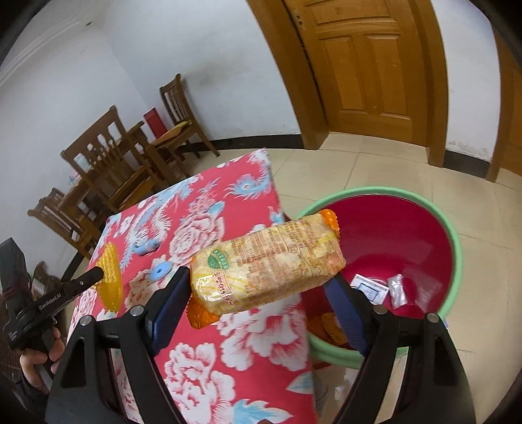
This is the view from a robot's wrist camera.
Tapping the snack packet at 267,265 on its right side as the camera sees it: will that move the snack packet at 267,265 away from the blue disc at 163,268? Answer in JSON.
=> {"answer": "no"}
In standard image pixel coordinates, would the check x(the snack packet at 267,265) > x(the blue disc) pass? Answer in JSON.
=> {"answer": "yes"}
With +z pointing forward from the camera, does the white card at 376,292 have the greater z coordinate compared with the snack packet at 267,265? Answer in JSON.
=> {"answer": "yes"}
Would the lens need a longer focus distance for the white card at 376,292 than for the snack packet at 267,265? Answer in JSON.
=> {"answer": "yes"}
